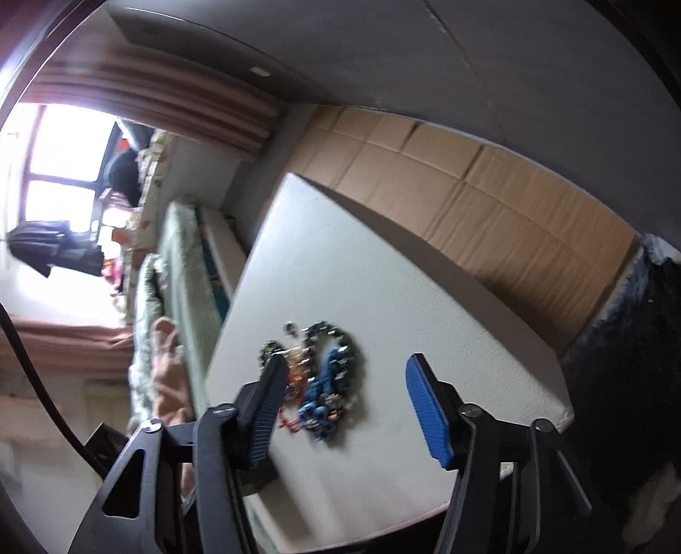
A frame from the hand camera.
The point at column 253, row 378 or the point at column 346, row 102: which one is nearer the camera? Return JSON. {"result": "point at column 253, row 378"}
How far is the point at column 236, row 332 from me, looking through this camera, in mm? Return JSON. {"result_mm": 355}
Compute the depth of the point at column 248, row 145 in camera coordinates. [mm] Return JSON. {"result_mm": 1279}
quick q: the point at column 447, row 337 under 60 mm from the cam? Return JSON. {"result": false}
How far apart, point to point, are the point at column 236, row 332 and the point at column 312, row 266, in mm? Return JSON. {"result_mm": 185}
How far off is the point at column 227, row 227 from whoever took this picture, in mm? Return JSON. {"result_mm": 1315}
Is it more than 600 mm from the camera to the point at column 312, row 266? Return JSON. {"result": false}
